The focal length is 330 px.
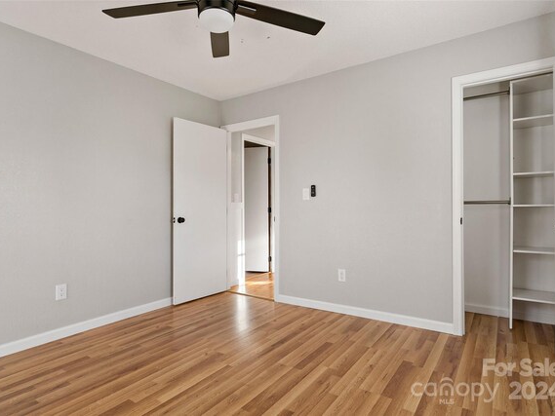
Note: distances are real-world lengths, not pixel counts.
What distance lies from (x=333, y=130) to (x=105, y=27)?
7.39 ft

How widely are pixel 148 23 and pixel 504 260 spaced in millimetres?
3917

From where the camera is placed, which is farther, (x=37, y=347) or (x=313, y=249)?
(x=313, y=249)

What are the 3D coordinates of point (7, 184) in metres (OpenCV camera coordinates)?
(-2.08, -0.18, 2.51)

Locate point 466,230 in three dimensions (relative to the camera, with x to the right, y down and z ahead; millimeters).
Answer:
(2024, 240, 3603)

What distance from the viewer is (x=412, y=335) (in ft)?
9.42

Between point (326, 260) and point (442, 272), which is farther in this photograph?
point (326, 260)

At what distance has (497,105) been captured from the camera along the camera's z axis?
3.39 meters

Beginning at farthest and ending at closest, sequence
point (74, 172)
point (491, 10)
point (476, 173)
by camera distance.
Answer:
point (476, 173) → point (74, 172) → point (491, 10)

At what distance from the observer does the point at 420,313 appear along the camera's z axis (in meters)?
3.06

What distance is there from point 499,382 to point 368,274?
1.40 meters

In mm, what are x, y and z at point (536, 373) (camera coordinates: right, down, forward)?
(1691, 1082, 2204)

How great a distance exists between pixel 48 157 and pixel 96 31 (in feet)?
3.62

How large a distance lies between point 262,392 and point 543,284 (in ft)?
9.48

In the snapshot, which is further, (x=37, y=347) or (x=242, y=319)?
(x=242, y=319)

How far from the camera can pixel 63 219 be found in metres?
2.85

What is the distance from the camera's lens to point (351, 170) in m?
3.45

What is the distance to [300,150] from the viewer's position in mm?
3779

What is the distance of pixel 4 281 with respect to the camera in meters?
2.49

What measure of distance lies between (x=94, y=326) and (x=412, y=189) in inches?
127

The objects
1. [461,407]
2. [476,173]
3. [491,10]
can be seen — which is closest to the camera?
[461,407]

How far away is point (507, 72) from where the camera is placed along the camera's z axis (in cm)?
269

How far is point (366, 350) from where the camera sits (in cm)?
258
